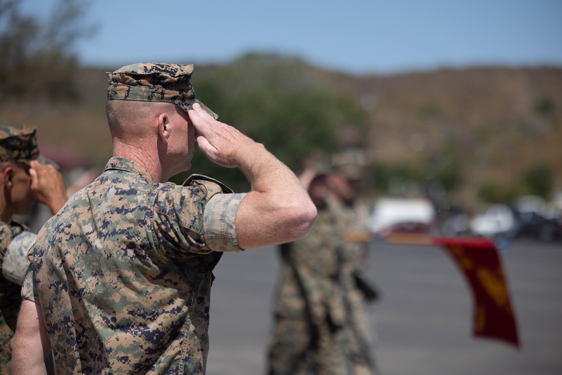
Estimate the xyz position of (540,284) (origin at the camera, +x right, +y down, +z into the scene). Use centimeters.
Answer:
(570, 212, 1415)

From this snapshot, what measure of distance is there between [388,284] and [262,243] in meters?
12.2

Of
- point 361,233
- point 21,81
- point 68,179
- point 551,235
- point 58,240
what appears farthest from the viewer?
point 551,235

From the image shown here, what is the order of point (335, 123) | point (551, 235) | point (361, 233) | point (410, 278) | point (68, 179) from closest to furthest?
point (361, 233), point (410, 278), point (68, 179), point (551, 235), point (335, 123)

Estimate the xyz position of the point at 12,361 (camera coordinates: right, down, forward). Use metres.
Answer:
(-0.89, 0.58, 2.15)

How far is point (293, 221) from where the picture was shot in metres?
1.83

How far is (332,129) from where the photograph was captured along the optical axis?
41.3 metres

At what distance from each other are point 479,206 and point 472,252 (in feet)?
204

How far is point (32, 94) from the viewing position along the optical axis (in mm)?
10695

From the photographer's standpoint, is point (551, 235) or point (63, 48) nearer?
point (63, 48)

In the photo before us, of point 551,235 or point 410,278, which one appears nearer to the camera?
point 410,278

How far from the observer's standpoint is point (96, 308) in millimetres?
1950

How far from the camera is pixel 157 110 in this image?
6.66 feet

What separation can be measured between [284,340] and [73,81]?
1068 cm

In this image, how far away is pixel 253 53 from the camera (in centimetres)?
6256

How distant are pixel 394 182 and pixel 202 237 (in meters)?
78.7

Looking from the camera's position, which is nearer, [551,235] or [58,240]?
[58,240]

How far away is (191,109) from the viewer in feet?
6.82

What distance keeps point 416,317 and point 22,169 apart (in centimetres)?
819

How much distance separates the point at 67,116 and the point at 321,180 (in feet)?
55.3

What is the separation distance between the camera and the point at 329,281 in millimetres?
5855

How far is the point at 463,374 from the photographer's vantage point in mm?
6824

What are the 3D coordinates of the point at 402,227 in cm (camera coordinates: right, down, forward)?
(623, 207, 3303)
